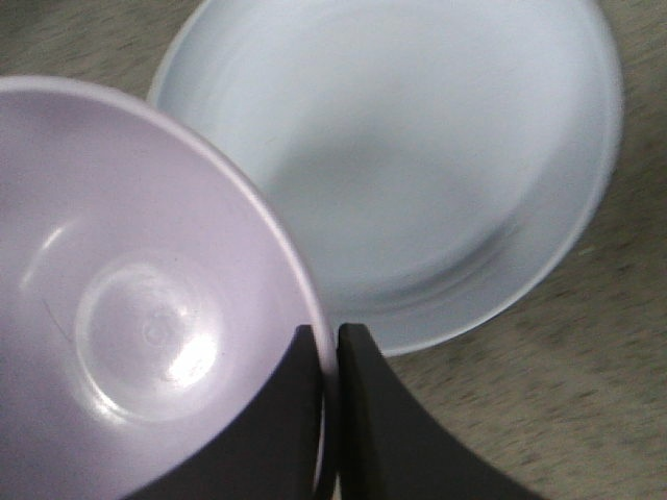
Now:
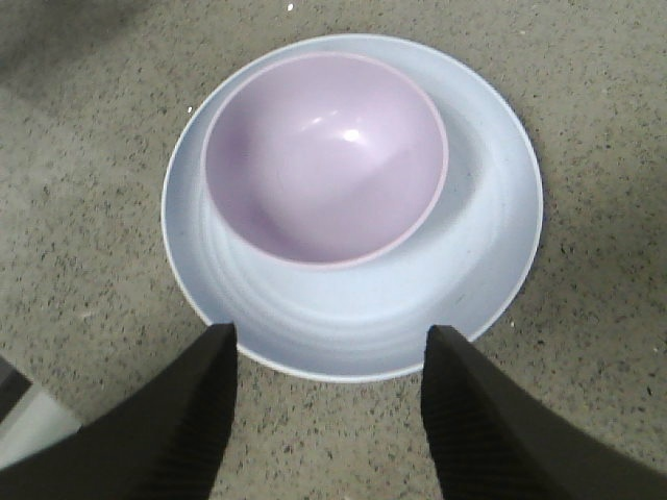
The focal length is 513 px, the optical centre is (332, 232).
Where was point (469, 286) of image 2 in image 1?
[530, 209]
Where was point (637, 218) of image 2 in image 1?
out of view
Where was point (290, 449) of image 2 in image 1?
hidden
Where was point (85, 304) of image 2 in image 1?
hidden
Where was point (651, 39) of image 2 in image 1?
out of view
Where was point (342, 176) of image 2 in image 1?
[352, 101]
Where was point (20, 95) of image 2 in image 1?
out of view
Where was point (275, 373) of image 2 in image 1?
hidden
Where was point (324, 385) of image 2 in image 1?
hidden
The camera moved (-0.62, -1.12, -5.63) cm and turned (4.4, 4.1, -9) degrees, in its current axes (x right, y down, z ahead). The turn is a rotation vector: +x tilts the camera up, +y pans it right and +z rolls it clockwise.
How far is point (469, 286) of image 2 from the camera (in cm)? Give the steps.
Same point in image 1: (530, 209)
Lens distortion: small
Without the rotation = (530, 209) rotated by (-4.4, -4.1, 9) degrees = (487, 276)
Parallax in x = 487 - 469 = 18 px
Pixels from centre = 487 - 332 = 155 px
Depth = (focal length · move right - pixels from centre · move ahead) / parallax = (513 · (-0.62) - 155 · (-5.63)) / 18 = (-318.06 - (-872.65)) / 18 = 554.59 / 18 = 30.8 cm
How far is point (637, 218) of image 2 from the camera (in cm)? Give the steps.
Same point in image 1: out of view, so can't triangulate
Depth by eye ≈ 32.2 cm
